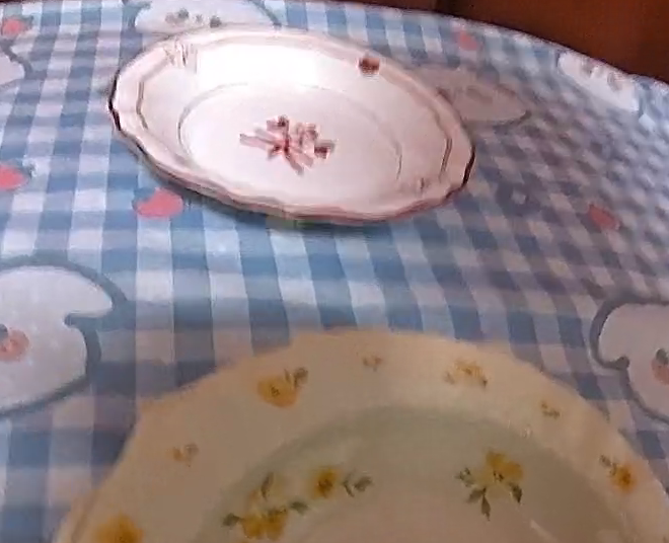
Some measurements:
[request] Distance between point (634, 368) and point (137, 478) please
(a) 25.3 cm
(b) 52.8 cm
[reply] a
[request] Could you estimate how far point (137, 478) is from the camera?
(a) 29.4 cm
(b) 14.9 cm
[reply] b
[request] Compute the depth of point (378, 67) in camera coordinates.
(a) 68.5 cm
(b) 36.5 cm
(c) 240.6 cm
(d) 128.3 cm
[reply] b
[request] Depth reading at point (259, 283)?
(a) 42.5 cm
(b) 26.4 cm
(c) 68.3 cm
(d) 109.9 cm
[reply] b
[request] depth from camera for point (652, 337)
(a) 31.4 cm
(b) 16.5 cm
[reply] a
[request] Which of point (253, 541) or point (634, 368) is the shorter distance from the camera?
(a) point (634, 368)
(b) point (253, 541)
[reply] b
[request] Work out how far point (192, 45) is from the camera's viewpoint.
(a) 10.5 cm
(b) 34.2 cm
(c) 18.9 cm
[reply] b
